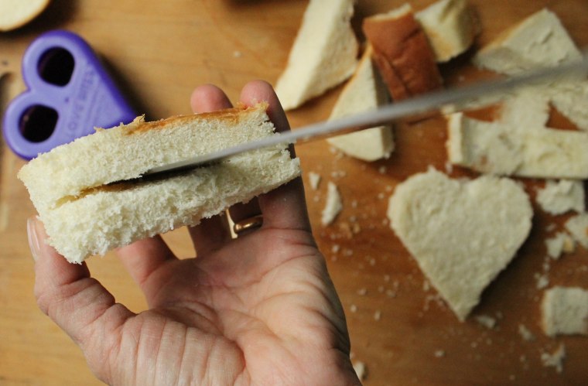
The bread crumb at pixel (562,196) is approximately 2 centimetres in width.
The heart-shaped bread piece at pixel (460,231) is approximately 6 centimetres in width.
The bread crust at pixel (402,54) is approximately 2 centimetres in width.
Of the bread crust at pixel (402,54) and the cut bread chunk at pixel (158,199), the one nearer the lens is the cut bread chunk.
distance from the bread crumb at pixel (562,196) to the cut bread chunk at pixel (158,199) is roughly 18 centimetres
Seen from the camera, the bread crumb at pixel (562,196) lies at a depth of 28 centimetres.
